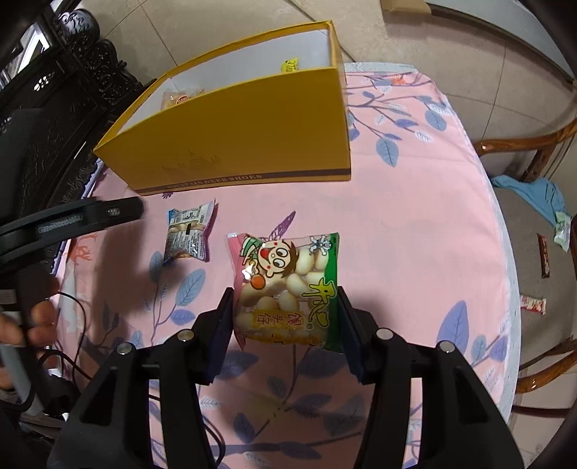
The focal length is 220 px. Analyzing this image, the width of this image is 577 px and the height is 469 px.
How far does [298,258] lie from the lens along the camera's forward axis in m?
0.118

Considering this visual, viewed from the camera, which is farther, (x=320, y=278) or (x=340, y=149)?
(x=340, y=149)

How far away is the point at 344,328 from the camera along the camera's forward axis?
0.093 metres

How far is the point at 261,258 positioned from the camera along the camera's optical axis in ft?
0.390

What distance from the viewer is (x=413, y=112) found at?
0.778ft

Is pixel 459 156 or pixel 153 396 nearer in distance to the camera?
pixel 153 396

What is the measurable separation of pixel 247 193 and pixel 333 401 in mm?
219

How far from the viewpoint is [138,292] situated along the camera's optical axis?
8.80 inches

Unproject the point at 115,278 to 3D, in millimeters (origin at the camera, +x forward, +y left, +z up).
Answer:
(247, 247, -61)

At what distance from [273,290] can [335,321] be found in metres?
0.036

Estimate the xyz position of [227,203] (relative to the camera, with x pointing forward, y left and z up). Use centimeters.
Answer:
(24.3, 6.7, 3.7)

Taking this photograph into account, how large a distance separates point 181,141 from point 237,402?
0.245 m

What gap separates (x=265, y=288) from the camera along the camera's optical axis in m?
0.113

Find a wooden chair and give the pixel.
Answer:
(530, 145)

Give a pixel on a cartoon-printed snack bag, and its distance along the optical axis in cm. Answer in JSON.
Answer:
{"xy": [287, 289], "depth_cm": 11.2}

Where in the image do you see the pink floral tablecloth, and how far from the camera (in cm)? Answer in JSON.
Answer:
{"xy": [414, 224], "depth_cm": 17.5}

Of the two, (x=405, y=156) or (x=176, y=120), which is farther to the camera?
(x=405, y=156)

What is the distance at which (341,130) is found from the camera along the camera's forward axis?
0.157 m

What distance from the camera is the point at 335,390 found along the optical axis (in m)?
0.134

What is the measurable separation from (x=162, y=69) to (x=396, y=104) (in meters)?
0.541
